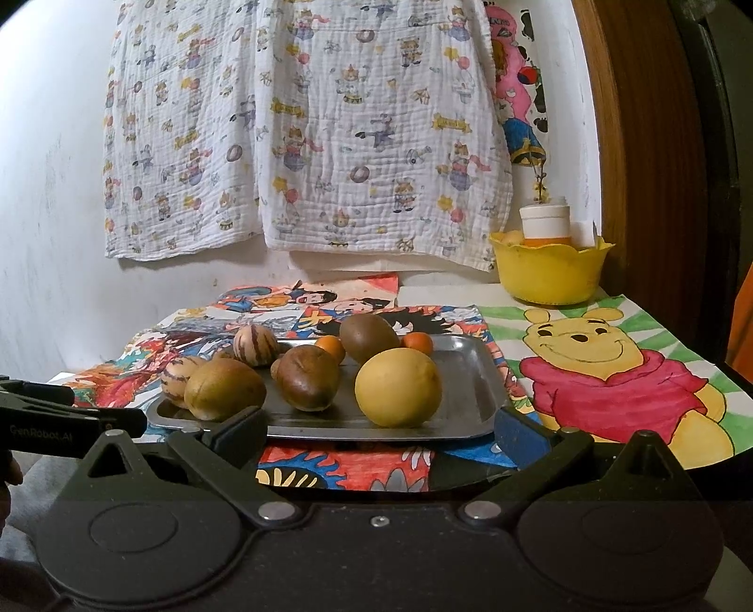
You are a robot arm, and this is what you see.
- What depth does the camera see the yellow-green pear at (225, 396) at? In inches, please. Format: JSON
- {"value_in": 9.4}
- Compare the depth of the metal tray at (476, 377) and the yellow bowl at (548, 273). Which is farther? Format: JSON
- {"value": "yellow bowl"}
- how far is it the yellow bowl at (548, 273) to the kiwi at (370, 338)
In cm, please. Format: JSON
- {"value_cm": 29.0}
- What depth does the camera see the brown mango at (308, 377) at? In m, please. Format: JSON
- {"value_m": 0.255}
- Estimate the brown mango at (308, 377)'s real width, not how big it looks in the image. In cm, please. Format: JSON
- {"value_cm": 5.1}
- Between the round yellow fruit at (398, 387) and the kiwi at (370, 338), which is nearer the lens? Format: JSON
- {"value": "round yellow fruit"}
